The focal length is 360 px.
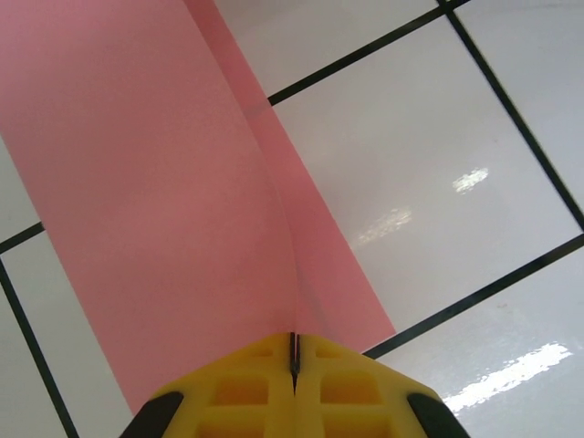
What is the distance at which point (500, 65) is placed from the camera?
0.444ft

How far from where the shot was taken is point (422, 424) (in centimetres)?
5.4

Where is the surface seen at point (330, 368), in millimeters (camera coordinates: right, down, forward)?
(8, 29, 72)

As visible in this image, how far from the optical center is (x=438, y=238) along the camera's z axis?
131 mm

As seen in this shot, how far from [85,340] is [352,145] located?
4.88 inches

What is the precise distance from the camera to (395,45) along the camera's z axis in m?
0.138

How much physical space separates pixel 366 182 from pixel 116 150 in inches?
3.81

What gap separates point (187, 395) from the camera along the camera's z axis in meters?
0.062

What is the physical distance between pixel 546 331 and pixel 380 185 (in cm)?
7.7

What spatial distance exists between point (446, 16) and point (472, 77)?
0.026 metres

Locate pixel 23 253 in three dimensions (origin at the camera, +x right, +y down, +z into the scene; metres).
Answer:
(-0.103, 0.012, 0.138)

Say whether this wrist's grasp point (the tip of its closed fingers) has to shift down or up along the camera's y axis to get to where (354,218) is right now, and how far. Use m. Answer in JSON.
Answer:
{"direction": "up", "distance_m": 0.035}

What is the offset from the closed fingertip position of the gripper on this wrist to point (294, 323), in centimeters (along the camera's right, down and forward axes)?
(0.0, 0.3, 3.6)

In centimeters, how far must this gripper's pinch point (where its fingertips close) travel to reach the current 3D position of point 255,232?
5.2

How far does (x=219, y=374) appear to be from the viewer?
0.230ft

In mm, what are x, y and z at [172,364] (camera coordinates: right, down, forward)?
(-43, 52, 130)

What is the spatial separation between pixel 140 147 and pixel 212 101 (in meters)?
0.033

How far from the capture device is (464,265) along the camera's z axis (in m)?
0.129

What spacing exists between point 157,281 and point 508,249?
0.129 meters

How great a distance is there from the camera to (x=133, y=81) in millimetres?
142

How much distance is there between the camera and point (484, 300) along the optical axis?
12.8cm

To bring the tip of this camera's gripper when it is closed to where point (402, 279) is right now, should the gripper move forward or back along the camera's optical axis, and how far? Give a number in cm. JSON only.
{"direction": "forward", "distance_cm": 3.6}
